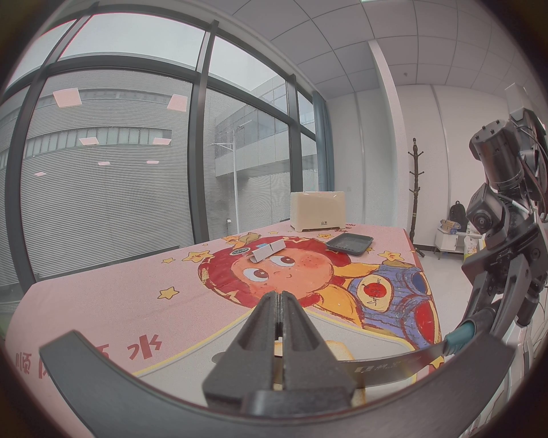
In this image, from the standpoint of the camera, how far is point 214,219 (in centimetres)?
121.2

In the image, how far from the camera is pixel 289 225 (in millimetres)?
697

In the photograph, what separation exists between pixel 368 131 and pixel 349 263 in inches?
114.17

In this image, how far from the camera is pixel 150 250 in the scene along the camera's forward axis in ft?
2.812

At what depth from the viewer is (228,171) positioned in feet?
4.267

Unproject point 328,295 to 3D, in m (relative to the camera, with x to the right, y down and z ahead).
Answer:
(0.083, 0.117, 0.201)

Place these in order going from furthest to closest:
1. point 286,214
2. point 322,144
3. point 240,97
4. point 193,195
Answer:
point 322,144 → point 286,214 → point 240,97 → point 193,195

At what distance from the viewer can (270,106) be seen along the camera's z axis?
62.33 inches

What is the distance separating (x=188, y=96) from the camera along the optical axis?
3.029 feet

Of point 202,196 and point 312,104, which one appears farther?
point 312,104

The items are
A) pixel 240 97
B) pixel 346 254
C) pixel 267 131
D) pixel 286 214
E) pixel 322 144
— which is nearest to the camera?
pixel 346 254

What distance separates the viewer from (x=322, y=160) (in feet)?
7.982

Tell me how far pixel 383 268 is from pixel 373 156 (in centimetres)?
272.2

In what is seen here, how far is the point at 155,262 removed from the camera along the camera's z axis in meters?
0.308

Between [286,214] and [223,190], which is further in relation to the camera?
[286,214]

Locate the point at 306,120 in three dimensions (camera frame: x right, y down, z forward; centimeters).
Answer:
(60.3, -177.0, 235.6)

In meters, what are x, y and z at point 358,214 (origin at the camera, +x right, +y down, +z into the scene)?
(1.574, -0.077, 2.537)

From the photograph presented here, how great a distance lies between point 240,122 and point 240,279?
61.78 inches

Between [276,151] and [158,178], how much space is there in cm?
139.6

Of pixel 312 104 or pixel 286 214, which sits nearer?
pixel 286 214

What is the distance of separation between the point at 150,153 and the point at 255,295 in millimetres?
1188

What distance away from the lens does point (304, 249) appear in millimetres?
396

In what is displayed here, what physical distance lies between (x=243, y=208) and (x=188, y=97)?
115.1 centimetres
